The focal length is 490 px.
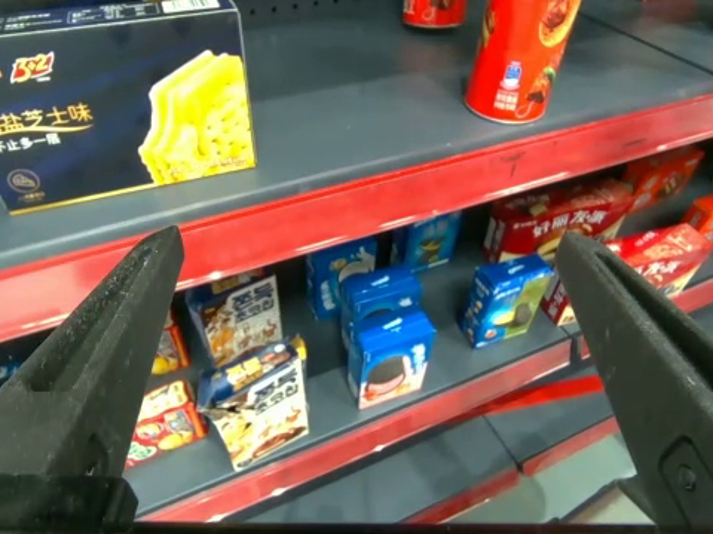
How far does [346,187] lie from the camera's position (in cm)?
32.6

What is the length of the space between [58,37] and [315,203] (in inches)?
6.51

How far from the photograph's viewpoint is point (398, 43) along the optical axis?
50.4 centimetres

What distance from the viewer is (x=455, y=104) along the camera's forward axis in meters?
0.408

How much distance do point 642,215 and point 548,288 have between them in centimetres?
34.1

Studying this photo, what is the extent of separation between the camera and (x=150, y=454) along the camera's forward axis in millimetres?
577

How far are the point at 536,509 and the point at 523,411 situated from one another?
8.07 inches

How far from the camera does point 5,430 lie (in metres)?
0.069

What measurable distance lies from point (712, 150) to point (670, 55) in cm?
73.7

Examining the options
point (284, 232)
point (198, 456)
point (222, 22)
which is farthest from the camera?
point (198, 456)

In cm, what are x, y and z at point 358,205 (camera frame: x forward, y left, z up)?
(33.3, -0.1, 4.2)

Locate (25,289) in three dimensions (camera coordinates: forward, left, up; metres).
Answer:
(0.262, 0.186, -0.013)

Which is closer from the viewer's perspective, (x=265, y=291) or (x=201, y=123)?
(x=201, y=123)

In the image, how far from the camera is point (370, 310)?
0.617 m

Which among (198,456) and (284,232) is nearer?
(284,232)

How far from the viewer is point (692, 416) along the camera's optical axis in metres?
0.081

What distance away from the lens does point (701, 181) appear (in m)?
1.037

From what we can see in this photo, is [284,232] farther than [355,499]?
No

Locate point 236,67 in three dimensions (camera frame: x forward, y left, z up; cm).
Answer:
(27.9, 6.9, 11.6)

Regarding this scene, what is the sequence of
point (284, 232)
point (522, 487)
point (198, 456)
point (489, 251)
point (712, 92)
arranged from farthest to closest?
point (522, 487) → point (489, 251) → point (198, 456) → point (712, 92) → point (284, 232)

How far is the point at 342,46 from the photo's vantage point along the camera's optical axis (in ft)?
1.615

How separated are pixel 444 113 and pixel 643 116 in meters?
0.177

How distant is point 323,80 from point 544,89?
0.183 metres
